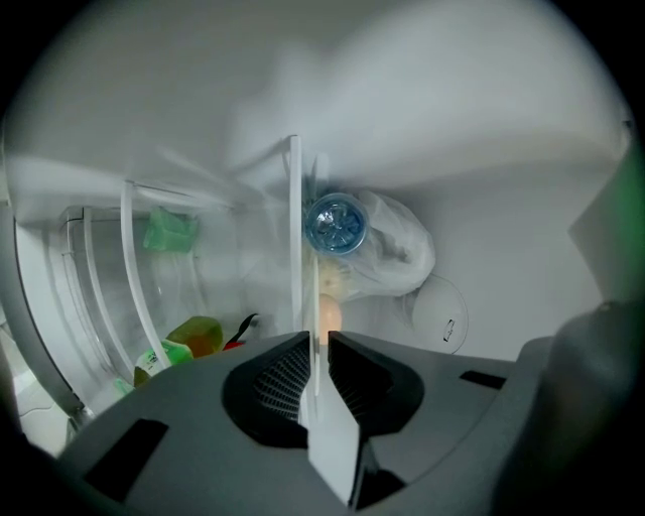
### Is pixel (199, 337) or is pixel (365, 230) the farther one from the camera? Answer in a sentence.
Between pixel (199, 337) and pixel (365, 230), the object deeper in the scene is pixel (199, 337).

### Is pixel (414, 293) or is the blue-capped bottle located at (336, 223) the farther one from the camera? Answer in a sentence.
Between pixel (414, 293) and the blue-capped bottle located at (336, 223), the object deeper in the scene is pixel (414, 293).

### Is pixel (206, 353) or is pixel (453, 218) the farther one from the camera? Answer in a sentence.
Between pixel (206, 353) and pixel (453, 218), the object deeper in the scene is pixel (206, 353).

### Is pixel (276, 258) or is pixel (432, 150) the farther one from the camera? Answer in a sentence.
Between pixel (276, 258) and pixel (432, 150), the object deeper in the scene is pixel (276, 258).

